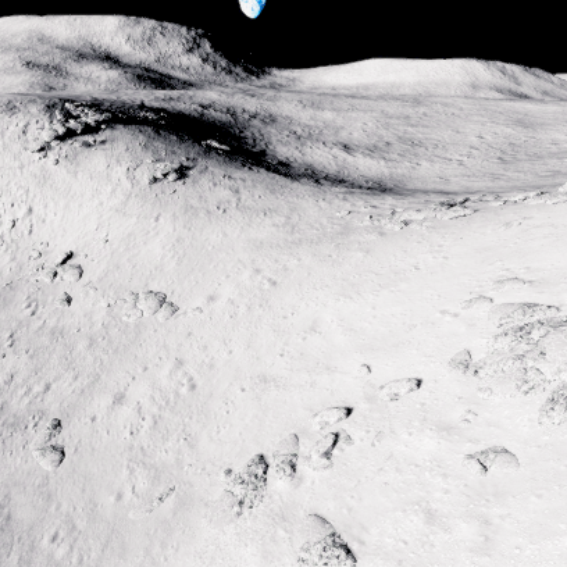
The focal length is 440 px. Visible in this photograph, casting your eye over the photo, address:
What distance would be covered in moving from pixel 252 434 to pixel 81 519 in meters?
6.39

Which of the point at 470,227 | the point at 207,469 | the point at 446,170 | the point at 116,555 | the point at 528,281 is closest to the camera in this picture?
the point at 116,555

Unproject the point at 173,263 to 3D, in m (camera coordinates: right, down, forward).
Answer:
(-8.05, -1.49, 31.23)

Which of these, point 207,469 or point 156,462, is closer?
point 207,469

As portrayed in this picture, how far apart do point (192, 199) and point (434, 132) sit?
47.5 m

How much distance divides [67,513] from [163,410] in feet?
17.3

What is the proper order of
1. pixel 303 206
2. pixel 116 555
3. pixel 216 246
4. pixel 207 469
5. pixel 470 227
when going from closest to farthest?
pixel 116 555 → pixel 207 469 → pixel 470 227 → pixel 216 246 → pixel 303 206

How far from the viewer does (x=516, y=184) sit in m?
40.5

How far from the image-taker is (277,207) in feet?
118

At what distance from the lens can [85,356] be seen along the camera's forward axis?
79.8 feet

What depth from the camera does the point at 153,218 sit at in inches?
1432

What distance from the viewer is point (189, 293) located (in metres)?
27.6

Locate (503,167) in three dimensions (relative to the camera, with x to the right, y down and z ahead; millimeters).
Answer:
(23678, -12891, 52049)

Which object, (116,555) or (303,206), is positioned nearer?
(116,555)

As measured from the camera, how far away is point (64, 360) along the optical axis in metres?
24.4

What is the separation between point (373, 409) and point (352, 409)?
0.76m

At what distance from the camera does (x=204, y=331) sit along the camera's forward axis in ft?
77.6

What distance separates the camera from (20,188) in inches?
1509

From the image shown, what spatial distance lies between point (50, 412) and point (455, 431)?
17.9 meters

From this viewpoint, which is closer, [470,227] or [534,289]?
[534,289]

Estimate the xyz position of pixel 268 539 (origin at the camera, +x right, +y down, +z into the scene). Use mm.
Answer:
(-448, 6437, 11645)

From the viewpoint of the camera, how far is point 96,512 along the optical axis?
48.3ft

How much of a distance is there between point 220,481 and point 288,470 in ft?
7.71
